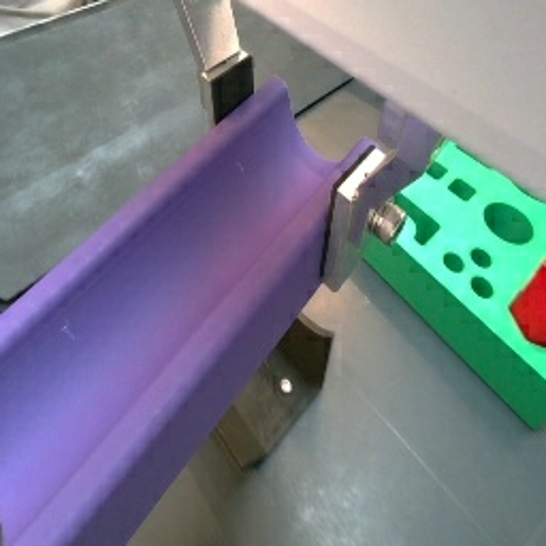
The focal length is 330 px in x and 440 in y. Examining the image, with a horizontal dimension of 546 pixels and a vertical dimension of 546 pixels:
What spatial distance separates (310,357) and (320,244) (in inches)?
7.59

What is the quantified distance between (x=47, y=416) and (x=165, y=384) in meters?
0.043

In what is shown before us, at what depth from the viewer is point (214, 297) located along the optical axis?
0.132m

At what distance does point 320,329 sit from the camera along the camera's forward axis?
0.285 meters

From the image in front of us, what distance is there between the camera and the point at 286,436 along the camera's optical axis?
308 millimetres

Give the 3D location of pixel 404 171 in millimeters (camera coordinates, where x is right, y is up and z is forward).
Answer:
(44, 25, 107)

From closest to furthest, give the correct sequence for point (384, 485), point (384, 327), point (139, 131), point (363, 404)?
point (384, 485), point (363, 404), point (384, 327), point (139, 131)

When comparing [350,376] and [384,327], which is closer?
[350,376]

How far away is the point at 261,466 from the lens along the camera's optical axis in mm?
295

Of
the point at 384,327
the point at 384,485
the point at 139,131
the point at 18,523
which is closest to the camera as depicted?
the point at 18,523

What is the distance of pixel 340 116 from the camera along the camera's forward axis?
1.895 feet

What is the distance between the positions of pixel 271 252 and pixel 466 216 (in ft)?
1.150

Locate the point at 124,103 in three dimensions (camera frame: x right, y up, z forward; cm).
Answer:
(-19.0, 17.0, 44.2)

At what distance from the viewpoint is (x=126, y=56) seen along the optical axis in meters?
0.447

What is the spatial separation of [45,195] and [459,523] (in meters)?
0.496

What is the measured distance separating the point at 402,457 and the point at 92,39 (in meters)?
0.513

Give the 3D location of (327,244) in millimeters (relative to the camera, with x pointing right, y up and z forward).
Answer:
(24, 9, 134)

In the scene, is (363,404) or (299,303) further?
(363,404)

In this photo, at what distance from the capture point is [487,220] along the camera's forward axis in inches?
16.04

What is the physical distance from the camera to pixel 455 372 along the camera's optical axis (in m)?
0.339

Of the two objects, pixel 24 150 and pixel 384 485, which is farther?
pixel 24 150

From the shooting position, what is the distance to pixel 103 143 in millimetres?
427

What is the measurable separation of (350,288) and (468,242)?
131mm
